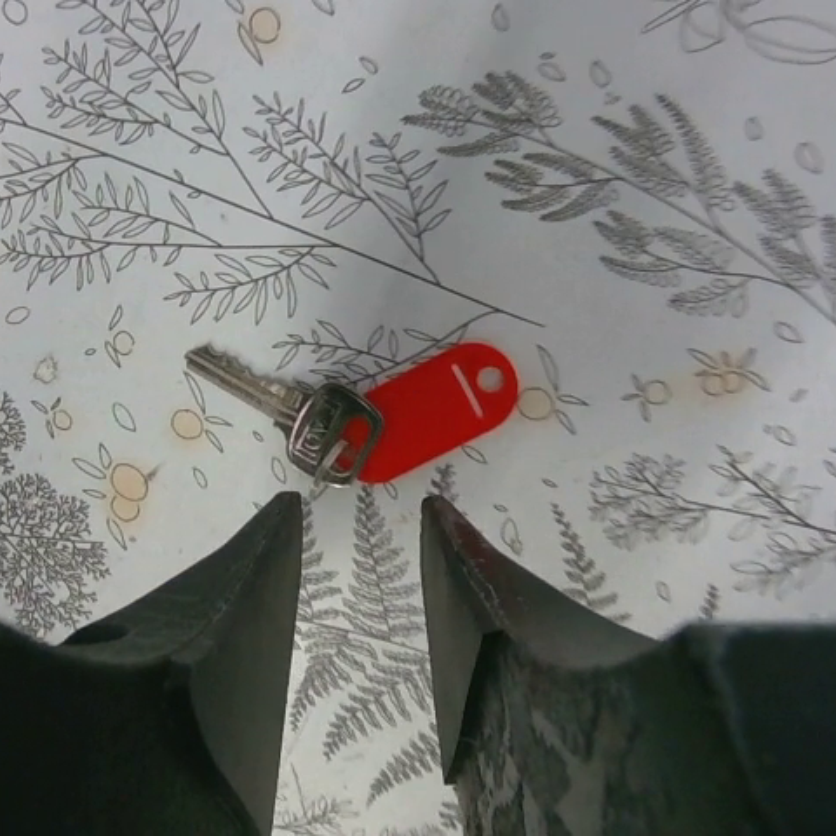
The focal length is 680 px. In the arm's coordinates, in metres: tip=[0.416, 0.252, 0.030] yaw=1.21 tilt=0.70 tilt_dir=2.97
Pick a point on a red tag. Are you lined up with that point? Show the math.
Red tag: at (458, 392)
Spot straight below the gripper: (374, 484)
Offset right in the picture: about 0.020 m
Offset up in the picture: about 0.024 m
Picture right, in the arm's axes = (cos(yaw), sin(yaw)) = (cos(1.21), sin(1.21)) = (0.353, 0.936)
Picture up, in the arm's axes = (-sin(yaw), cos(yaw)) = (-0.936, 0.353)
Move = offset right * picture right + offset up * picture up = 0.020 * (0.353, 0.936) + 0.024 * (-0.936, 0.353) = (-0.015, 0.027) m
New position = tip + move = (0.416, 0.252) + (-0.015, 0.027) = (0.401, 0.279) m
Length of the move = sqrt((-0.015)^2 + 0.027^2) = 0.031 m
Lined up (within 0.02 m)? 0.031 >= 0.02, so no
